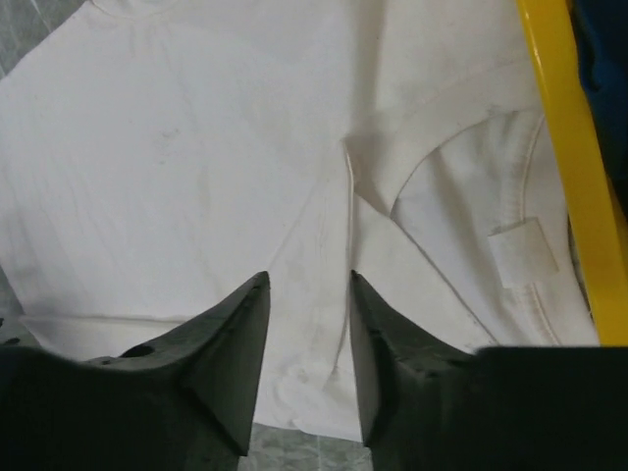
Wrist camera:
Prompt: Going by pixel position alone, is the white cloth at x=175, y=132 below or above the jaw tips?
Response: The white cloth at x=175, y=132 appears above the jaw tips in the camera image.

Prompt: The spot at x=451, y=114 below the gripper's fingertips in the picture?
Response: No.

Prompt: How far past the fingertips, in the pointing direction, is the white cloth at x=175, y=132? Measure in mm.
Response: 156 mm more.

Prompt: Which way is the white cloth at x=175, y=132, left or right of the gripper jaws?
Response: Left, I think.

